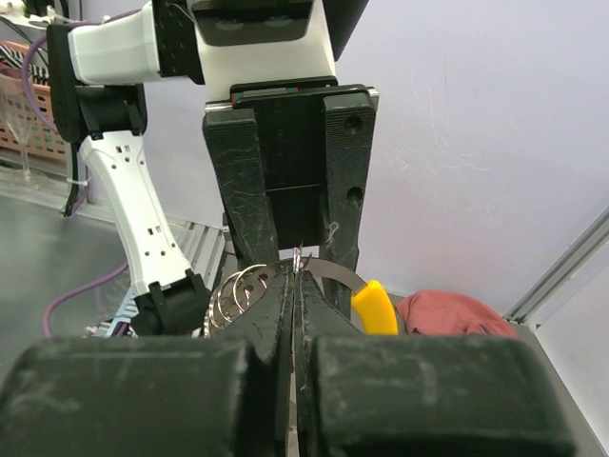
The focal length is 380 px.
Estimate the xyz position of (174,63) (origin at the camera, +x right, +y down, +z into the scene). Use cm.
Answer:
(-9.4, -12.7, 27.8)

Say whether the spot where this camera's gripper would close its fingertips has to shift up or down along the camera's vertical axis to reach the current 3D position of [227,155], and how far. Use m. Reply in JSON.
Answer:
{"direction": "up", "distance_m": 0.050}

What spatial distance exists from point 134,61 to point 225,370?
0.369 meters

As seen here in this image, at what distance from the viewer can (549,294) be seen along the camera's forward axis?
2.746 feet

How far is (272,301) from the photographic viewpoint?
0.342ft

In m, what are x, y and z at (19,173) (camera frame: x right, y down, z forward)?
(-0.555, -0.117, 0.733)

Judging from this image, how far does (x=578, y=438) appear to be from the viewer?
0.642 meters

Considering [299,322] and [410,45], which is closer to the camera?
[299,322]

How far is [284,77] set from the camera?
0.545 feet

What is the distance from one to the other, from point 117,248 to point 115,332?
0.184 metres

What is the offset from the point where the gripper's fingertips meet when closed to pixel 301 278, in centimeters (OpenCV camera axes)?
(0.3, -0.2, -2.1)

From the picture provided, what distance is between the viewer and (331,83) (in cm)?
16.8

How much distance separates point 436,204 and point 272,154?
2.063 feet

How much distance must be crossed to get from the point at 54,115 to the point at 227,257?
0.391 m

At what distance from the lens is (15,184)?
708 mm

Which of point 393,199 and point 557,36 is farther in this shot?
point 393,199

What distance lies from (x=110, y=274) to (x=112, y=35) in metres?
0.378

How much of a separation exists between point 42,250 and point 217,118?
60.9 cm

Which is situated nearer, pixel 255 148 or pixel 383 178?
pixel 255 148

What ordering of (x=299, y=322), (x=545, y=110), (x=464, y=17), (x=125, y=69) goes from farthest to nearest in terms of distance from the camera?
(x=545, y=110) → (x=464, y=17) → (x=125, y=69) → (x=299, y=322)

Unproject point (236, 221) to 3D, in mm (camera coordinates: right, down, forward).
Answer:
(-28, -5, 168)

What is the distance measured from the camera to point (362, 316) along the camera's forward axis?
6.80 inches

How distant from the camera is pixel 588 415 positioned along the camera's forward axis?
0.688 m

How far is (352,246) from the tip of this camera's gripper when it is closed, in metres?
0.038

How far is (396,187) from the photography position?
0.718 meters

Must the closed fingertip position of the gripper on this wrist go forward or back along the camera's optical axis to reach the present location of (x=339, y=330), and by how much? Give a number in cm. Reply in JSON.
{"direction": "back", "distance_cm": 6.6}

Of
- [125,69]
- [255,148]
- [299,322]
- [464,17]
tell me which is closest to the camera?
[299,322]
